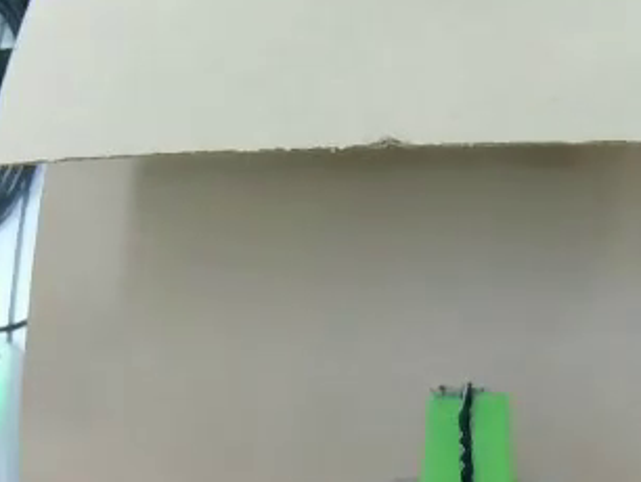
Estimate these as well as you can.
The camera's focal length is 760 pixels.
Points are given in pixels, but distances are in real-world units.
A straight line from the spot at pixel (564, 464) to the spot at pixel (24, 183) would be 446 mm long.
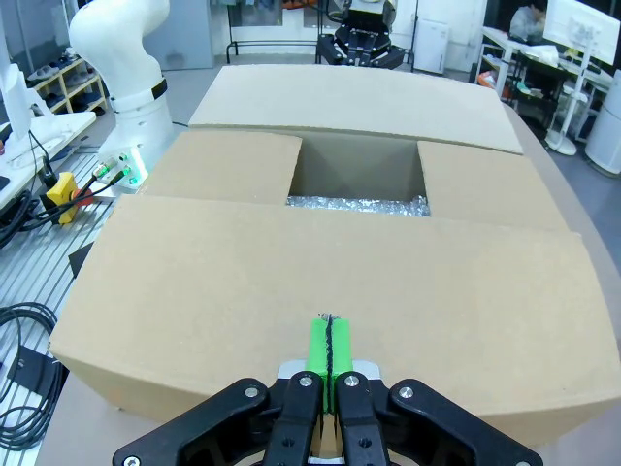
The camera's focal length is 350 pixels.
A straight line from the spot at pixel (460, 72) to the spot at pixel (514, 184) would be 4096 mm long.
